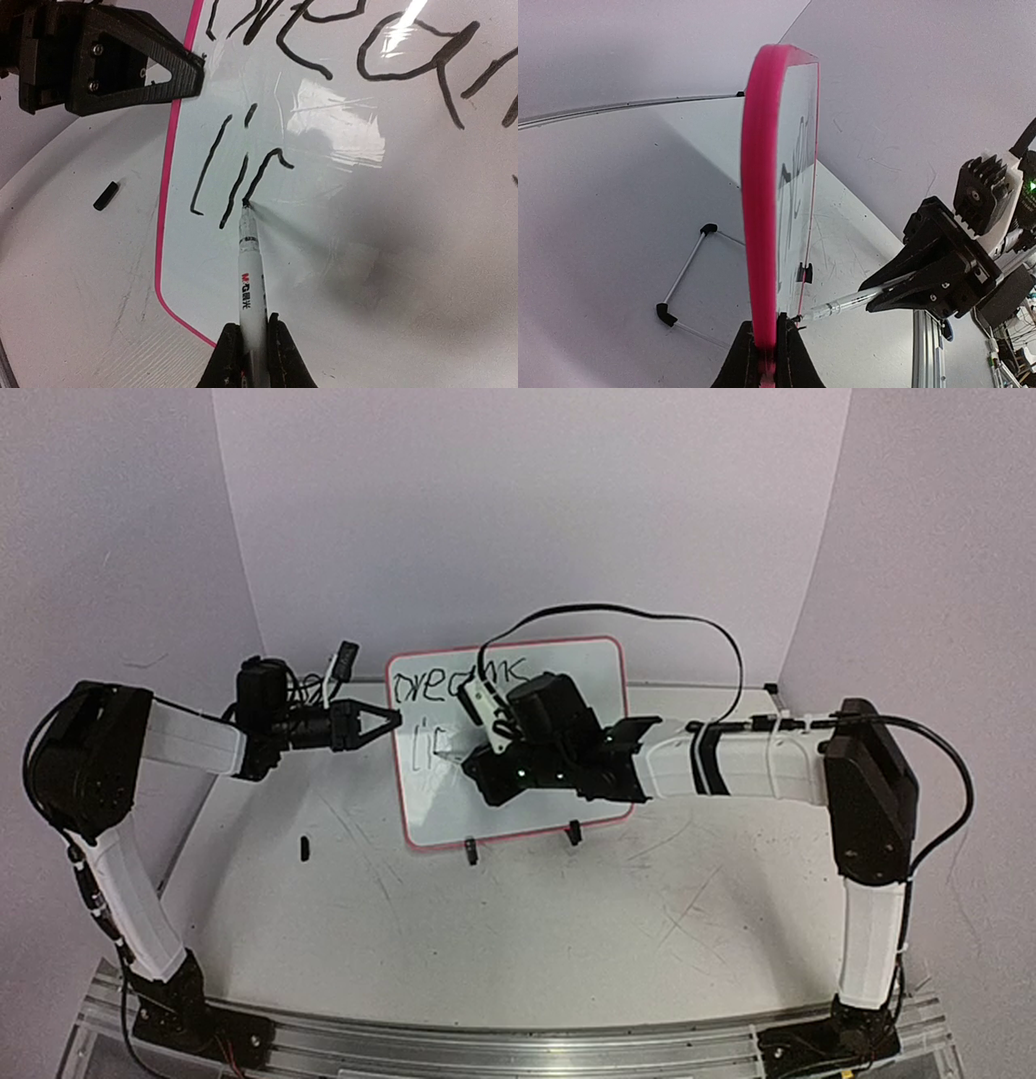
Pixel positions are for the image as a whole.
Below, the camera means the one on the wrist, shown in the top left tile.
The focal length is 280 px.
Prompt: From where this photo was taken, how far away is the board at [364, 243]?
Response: 0.117 m

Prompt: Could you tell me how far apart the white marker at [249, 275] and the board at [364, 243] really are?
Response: 0.055 m

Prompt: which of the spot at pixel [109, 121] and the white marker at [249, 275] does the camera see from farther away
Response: the spot at pixel [109, 121]

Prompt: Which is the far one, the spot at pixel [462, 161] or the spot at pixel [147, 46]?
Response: the spot at pixel [147, 46]

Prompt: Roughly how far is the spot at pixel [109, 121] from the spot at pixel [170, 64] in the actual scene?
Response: 0.361 m

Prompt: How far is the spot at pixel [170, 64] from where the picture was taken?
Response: 0.122 m

